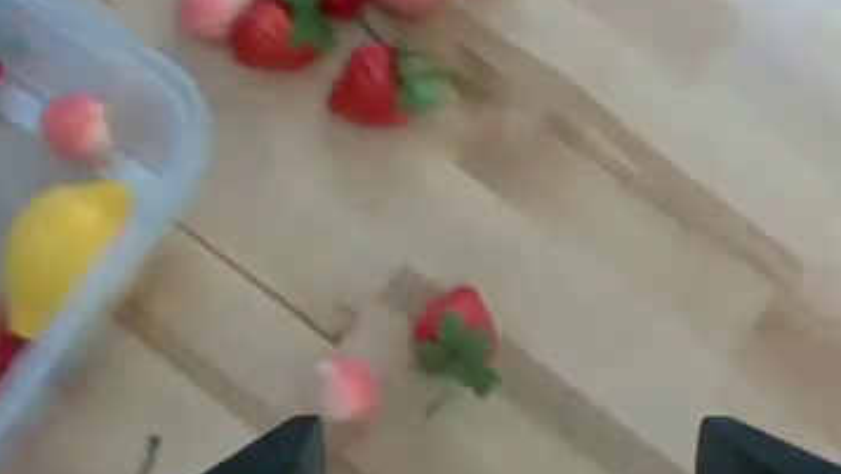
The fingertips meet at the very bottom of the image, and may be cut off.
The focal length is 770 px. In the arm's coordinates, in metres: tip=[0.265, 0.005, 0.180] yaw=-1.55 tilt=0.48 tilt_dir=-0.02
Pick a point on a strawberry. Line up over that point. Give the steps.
Strawberry: pixel (283, 34)
Where the gripper would land: (476, 427)
Error right in the image ~ -0.073 m
Error up in the image ~ 0.146 m
Image right, in the arm's axes = (cos(yaw), sin(yaw)) = (cos(-1.55), sin(-1.55)) = (0.021, -1.000)
Image up, in the arm's axes = (-sin(yaw), cos(yaw)) = (1.000, 0.021)
Move = error right * image right + error up * image up = -0.073 * (0.021, -1.000) + 0.146 * (1.000, 0.021) = (0.144, 0.076) m
New position = tip + move = (0.265, 0.005) + (0.144, 0.076) = (0.409, 0.081) m
Length of the move = sqrt(0.144**2 + 0.076**2) = 0.163 m
Lined up before moving (within 0.02 m)? 0.163 >= 0.02, so no
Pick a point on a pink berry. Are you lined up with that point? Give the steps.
Pink berry: pixel (74, 119)
Where the gripper would land: (476, 427)
Error right in the image ~ -0.149 m
Error up in the image ~ 0.111 m
Image right, in the arm's axes = (cos(yaw), sin(yaw)) = (cos(-1.55), sin(-1.55)) = (0.021, -1.000)
Image up, in the arm's axes = (-sin(yaw), cos(yaw)) = (1.000, 0.021)
Move = error right * image right + error up * image up = -0.149 * (0.021, -1.000) + 0.111 * (1.000, 0.021) = (0.108, 0.151) m
New position = tip + move = (0.265, 0.005) + (0.108, 0.151) = (0.373, 0.156) m
Length of the move = sqrt(0.108**2 + 0.151**2) = 0.186 m
Lined up (within 0.02 m)? 0.186 >= 0.02, so no
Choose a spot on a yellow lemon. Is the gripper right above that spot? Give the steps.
Yellow lemon: pixel (69, 225)
Where the gripper would land: (476, 427)
Error right in the image ~ -0.140 m
Error up in the image ~ 0.068 m
Image right, in the arm's axes = (cos(yaw), sin(yaw)) = (cos(-1.55), sin(-1.55)) = (0.021, -1.000)
Image up, in the arm's axes = (-sin(yaw), cos(yaw)) = (1.000, 0.021)
Move = error right * image right + error up * image up = -0.140 * (0.021, -1.000) + 0.068 * (1.000, 0.021) = (0.065, 0.141) m
New position = tip + move = (0.265, 0.005) + (0.065, 0.141) = (0.330, 0.146) m
Length of the move = sqrt(0.065**2 + 0.141**2) = 0.155 m
Lined up (within 0.02 m)? 0.155 >= 0.02, so no
